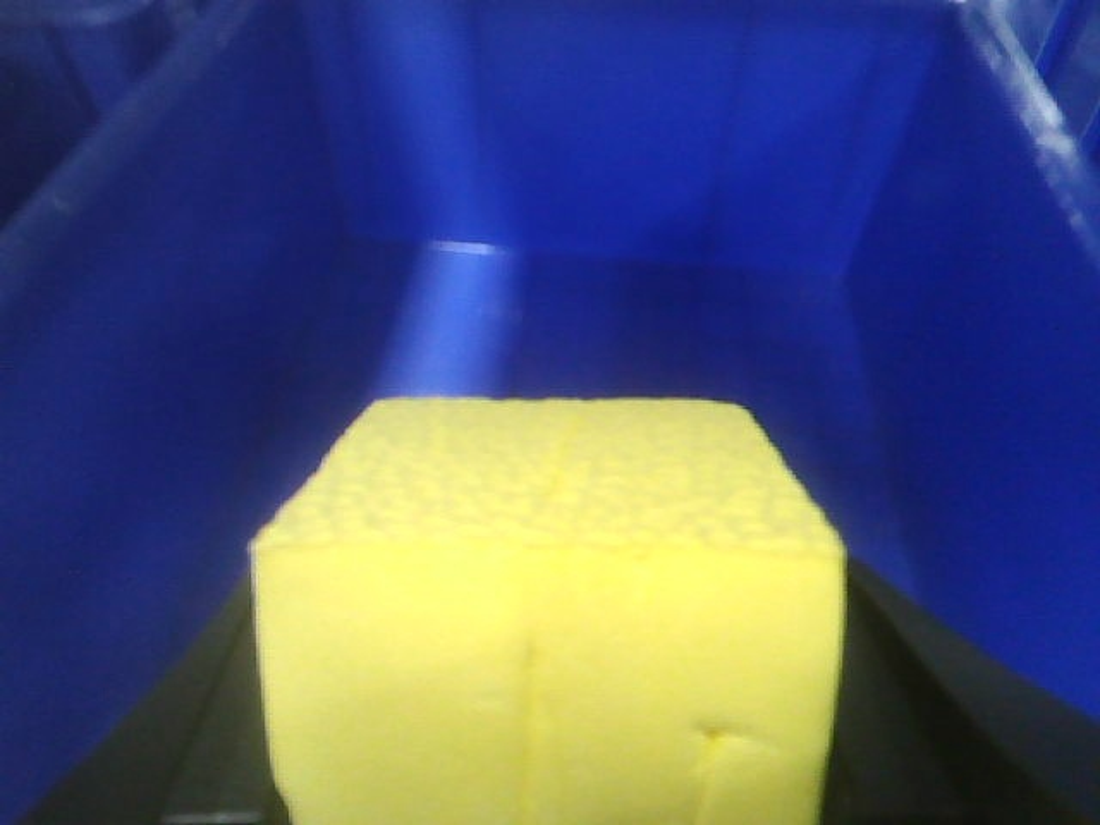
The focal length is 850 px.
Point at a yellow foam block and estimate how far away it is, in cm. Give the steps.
Pixel: (545, 604)
Edges: (253, 611), (844, 611)
Apparent size = 844 − 253 = 591 px
Real size ≈ 5.6 cm
Distance from the camera = focal length × real size / apparent size = 850 × 5.6 / 591 = 8.1 cm
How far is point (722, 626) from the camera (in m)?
0.08
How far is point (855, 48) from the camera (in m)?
0.44
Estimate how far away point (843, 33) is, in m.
0.43
